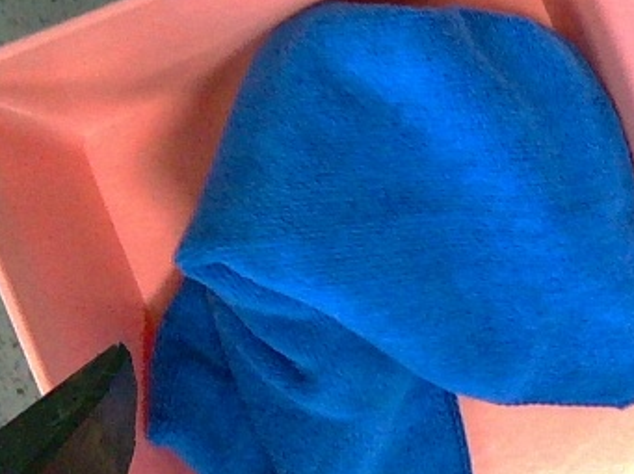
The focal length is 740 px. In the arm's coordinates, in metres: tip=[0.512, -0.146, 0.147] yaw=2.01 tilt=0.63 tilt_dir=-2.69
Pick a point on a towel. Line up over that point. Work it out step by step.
Towel: at (417, 279)
Where the gripper would land: (395, 312)
Gap right in the image ~ 0.008 m
Gap up in the image ~ 0.013 m
Image right, in the arm's axes = (cos(yaw), sin(yaw)) = (cos(2.01), sin(2.01)) = (-0.425, 0.905)
Image up, in the arm's axes = (-sin(yaw), cos(yaw)) = (-0.905, -0.425)
Move = gap right * image right + gap up * image up = 0.008 * (-0.425, 0.905) + 0.013 * (-0.905, -0.425) = (-0.015, 0.002) m
Goal = tip + move = (0.512, -0.146) + (-0.015, 0.002) = (0.497, -0.144) m
Distance to move = sqrt((-0.015)**2 + 0.002**2) = 0.015 m
Lined up before moving (within 0.02 m)? 0.015 < 0.02, so yes
